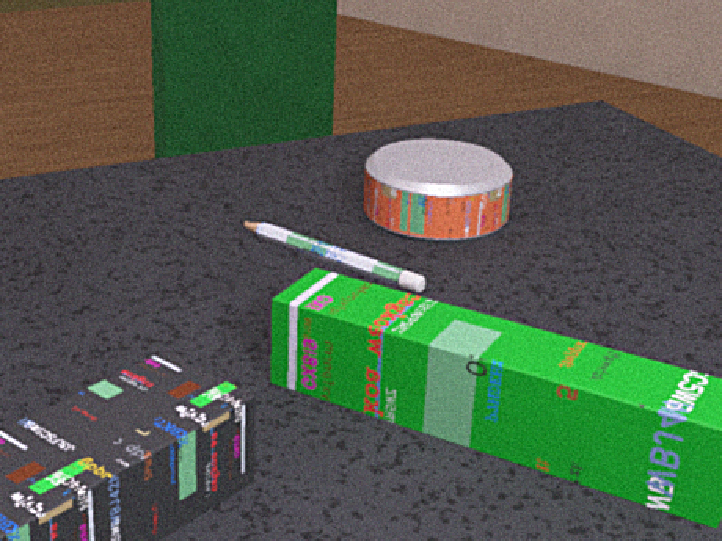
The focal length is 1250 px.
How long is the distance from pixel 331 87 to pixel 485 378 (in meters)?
2.35

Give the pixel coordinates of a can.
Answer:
(437, 190)

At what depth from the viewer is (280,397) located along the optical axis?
55.1cm

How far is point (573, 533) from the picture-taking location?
47.3cm

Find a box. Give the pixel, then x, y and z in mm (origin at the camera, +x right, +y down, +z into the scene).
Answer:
(517,392), at (62, 49, 500)

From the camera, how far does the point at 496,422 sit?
1.672ft

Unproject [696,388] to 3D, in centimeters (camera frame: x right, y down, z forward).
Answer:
(12.9, 4.5, 48.9)

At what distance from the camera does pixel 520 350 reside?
1.673 ft

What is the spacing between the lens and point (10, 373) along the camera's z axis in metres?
0.56

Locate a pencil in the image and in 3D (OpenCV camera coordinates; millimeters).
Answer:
[338,256], at (-12, -8, 673)

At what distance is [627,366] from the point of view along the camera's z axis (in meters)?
0.50

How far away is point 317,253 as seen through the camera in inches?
26.74

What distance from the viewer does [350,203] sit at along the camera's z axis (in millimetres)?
758

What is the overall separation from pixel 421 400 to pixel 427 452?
0.02m

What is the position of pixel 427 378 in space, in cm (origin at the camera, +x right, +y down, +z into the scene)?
(2.7, 4.5, 51.8)

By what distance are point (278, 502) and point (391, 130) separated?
44.4 centimetres
